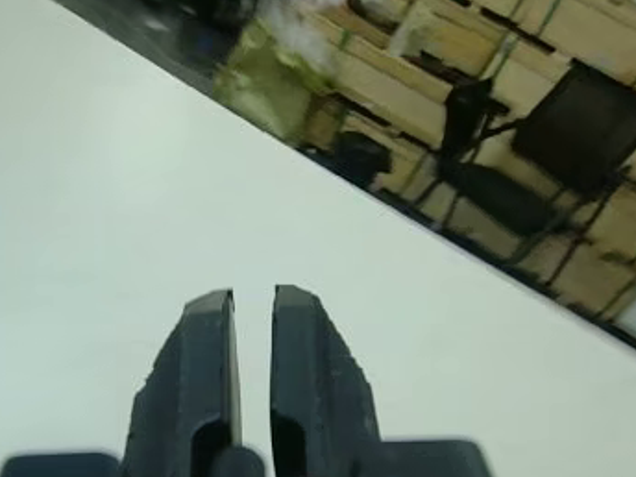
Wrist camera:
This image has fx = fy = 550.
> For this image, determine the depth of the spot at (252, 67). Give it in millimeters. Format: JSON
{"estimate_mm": 2463}
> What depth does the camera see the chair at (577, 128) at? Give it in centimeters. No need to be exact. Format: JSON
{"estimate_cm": 232}
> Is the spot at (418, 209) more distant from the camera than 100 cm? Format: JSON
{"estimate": true}
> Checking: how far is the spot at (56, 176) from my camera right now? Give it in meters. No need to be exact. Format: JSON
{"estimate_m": 0.41}
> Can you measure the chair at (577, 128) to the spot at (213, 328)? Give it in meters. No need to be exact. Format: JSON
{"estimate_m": 2.48}
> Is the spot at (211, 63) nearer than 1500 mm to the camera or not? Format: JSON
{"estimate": false}
